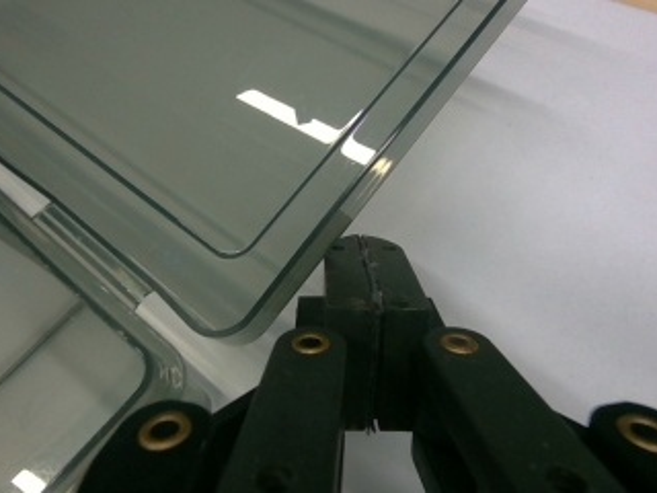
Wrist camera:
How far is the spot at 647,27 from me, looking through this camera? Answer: Depth: 15.8 cm.
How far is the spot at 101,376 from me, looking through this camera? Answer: Depth: 9.0 cm.
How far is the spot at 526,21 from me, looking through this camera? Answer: Depth: 16.3 cm.
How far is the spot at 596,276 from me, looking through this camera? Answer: Depth: 11.7 cm.
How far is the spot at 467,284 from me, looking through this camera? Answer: Depth: 11.7 cm.
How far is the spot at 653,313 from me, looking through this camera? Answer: Depth: 11.1 cm.
